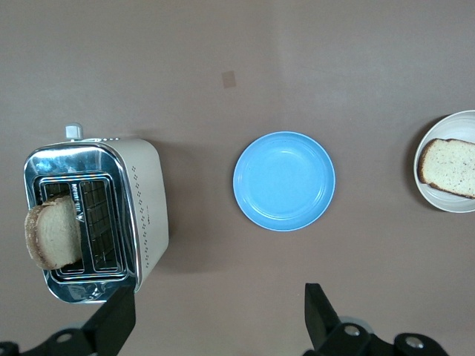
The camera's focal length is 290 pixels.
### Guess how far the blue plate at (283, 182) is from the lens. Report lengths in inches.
22.7 in from the camera.

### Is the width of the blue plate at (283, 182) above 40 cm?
no

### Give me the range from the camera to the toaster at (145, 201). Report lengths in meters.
Maybe 0.465 m.

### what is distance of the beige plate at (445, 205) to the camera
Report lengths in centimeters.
It's about 57.1 cm away.

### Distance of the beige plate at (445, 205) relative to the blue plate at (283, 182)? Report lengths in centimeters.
Estimated: 32.8 cm.

